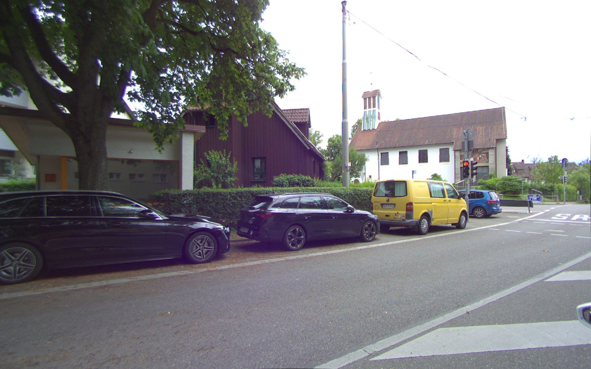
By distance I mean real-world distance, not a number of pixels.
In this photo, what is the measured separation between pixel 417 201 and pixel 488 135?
1712 inches

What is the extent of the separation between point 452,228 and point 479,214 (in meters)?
7.09

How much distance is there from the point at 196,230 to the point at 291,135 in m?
12.2

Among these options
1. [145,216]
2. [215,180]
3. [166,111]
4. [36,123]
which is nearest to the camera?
[145,216]

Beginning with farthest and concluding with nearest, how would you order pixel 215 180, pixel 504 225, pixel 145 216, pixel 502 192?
pixel 502 192 → pixel 215 180 → pixel 504 225 → pixel 145 216

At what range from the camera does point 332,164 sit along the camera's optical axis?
23.1 meters

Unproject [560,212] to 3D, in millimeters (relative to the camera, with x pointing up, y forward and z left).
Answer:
(-1523, 18548, -16068)

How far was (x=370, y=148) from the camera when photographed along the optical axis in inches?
2207

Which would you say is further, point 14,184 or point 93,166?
point 14,184

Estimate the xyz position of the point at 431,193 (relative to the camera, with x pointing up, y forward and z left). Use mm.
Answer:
(-248, 11585, -5108)

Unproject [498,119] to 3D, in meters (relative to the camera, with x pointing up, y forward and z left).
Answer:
(10.20, 47.81, -31.70)

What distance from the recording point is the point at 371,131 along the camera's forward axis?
194 ft

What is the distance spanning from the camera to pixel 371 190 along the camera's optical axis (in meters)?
11.6

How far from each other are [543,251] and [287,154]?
12.6 meters

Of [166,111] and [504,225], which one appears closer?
[166,111]

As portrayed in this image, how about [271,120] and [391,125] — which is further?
[391,125]

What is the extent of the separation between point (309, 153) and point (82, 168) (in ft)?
42.4

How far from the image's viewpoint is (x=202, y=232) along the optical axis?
6216mm

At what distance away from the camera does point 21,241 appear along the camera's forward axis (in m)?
4.75

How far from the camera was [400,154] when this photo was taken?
175 ft

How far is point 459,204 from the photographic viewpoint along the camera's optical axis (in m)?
12.6

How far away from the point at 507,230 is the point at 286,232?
895 centimetres

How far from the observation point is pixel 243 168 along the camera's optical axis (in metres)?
18.2
